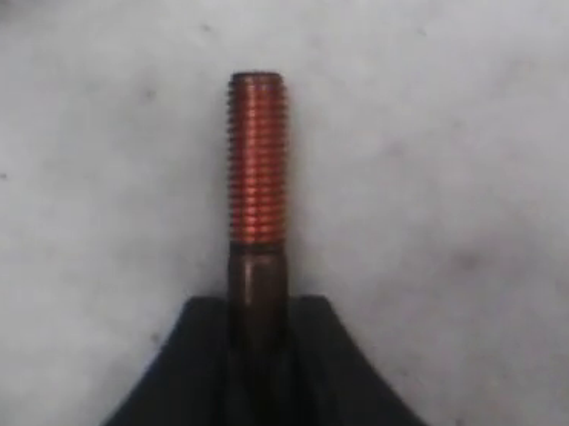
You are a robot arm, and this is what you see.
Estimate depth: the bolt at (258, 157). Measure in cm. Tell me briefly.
In this image, the depth of the bolt at (258, 157) is roughly 10.8cm.
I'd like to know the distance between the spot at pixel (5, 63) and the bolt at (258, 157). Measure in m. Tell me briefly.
The 3D distance between the spot at pixel (5, 63) and the bolt at (258, 157) comes to 0.045m.
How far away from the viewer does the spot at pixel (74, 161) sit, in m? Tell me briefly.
The estimated depth of the spot at pixel (74, 161) from the camera is 0.120m.
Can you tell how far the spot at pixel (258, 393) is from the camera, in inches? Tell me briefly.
The estimated depth of the spot at pixel (258, 393) from the camera is 4.3in.
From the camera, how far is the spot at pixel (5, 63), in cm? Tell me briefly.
Seen from the camera, the spot at pixel (5, 63) lies at a depth of 11.8cm.
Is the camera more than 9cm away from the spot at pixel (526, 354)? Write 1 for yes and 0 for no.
1
